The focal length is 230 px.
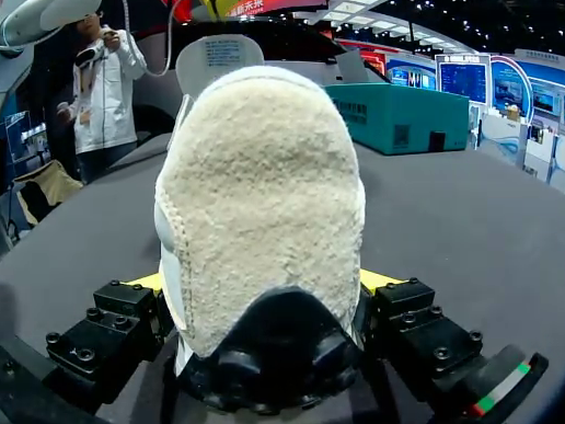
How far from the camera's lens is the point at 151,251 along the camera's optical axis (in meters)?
0.183

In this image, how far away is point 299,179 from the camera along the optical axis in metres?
0.066

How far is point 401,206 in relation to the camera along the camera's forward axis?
0.239 metres

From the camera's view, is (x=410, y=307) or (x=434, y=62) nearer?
(x=410, y=307)

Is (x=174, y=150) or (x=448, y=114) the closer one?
(x=174, y=150)

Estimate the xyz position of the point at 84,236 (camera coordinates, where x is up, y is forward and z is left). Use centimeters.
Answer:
(-3.5, 19.6, 22.5)

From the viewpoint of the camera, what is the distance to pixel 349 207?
0.070 meters

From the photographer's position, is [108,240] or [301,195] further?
[108,240]

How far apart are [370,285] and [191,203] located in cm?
7.7

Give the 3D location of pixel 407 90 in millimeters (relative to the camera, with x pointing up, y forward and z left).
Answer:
(225, 357, -249)

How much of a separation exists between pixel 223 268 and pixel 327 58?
2890mm

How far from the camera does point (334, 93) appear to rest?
0.577m

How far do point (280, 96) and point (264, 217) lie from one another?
35 mm

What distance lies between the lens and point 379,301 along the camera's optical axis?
3.09 inches

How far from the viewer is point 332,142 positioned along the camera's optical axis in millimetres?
67

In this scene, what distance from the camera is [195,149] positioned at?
61 mm

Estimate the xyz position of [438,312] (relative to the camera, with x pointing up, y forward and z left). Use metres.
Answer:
(-0.037, 0.064, -0.056)

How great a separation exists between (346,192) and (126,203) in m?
0.312

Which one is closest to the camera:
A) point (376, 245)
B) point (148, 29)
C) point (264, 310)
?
point (264, 310)

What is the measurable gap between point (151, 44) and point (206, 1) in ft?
9.288

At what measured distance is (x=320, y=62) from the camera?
7.402 feet

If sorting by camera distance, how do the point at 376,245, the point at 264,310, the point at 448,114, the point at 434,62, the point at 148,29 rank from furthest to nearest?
1. the point at 434,62
2. the point at 148,29
3. the point at 448,114
4. the point at 376,245
5. the point at 264,310

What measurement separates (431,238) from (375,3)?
6733 millimetres
